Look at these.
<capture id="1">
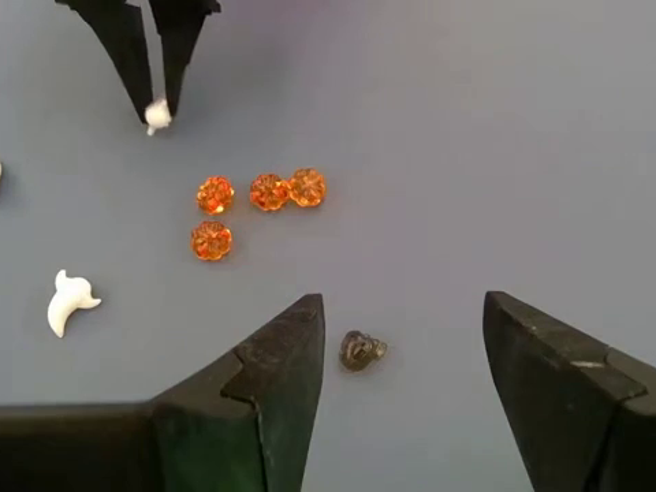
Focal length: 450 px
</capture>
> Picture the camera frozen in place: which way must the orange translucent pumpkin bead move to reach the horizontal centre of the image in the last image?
Right
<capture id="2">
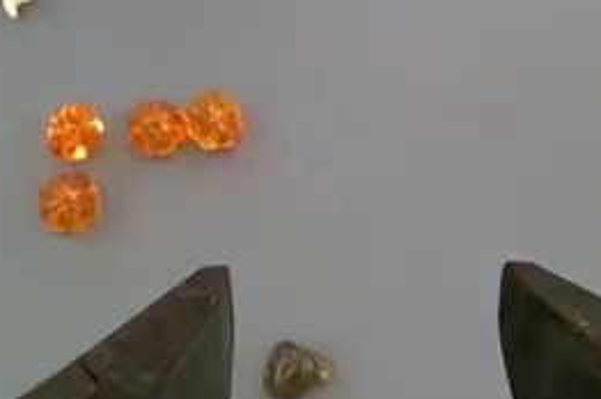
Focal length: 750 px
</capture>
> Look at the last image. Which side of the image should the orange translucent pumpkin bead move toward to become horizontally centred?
Right
